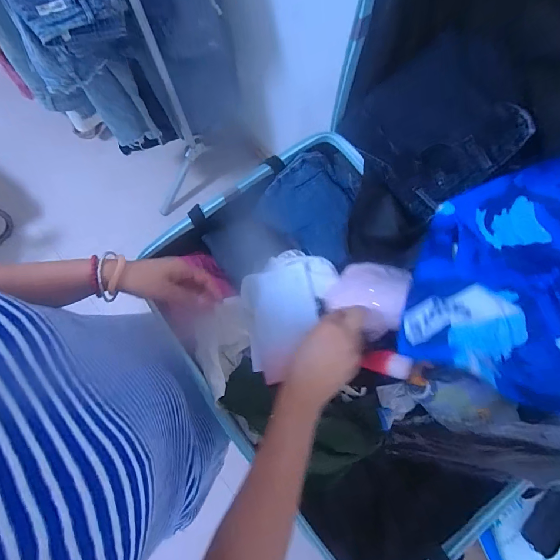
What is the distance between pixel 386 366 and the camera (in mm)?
425

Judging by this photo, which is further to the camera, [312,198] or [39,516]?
[312,198]

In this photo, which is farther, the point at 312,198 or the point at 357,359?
the point at 312,198

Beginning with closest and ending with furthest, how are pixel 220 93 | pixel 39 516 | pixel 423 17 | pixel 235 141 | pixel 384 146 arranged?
pixel 39 516 < pixel 423 17 < pixel 384 146 < pixel 220 93 < pixel 235 141

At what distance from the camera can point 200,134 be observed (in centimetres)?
131.5

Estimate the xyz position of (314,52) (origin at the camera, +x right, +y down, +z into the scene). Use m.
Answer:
(0.109, -0.718, 1.088)

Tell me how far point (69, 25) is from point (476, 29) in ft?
2.528

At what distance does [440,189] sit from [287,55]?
0.794 meters

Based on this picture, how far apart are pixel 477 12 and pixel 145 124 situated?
0.991m

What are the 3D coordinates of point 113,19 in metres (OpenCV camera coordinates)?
(-0.364, -0.570, 0.753)

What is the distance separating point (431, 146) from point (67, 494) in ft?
1.915

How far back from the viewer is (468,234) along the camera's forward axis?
0.468 meters

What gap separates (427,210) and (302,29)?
0.794 meters

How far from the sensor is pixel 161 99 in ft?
3.557

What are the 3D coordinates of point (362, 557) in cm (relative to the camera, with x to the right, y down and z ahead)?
(13.8, 46.5, 57.8)

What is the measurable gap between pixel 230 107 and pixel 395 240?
2.966 ft

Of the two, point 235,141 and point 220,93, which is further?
point 235,141

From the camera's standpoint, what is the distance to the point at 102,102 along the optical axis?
102.0 centimetres

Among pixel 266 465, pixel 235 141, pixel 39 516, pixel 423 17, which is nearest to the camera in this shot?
pixel 39 516

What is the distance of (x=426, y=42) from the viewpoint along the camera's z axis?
49.8cm

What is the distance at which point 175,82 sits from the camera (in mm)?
1077

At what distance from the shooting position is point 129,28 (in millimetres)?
787

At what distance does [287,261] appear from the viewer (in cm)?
57.2
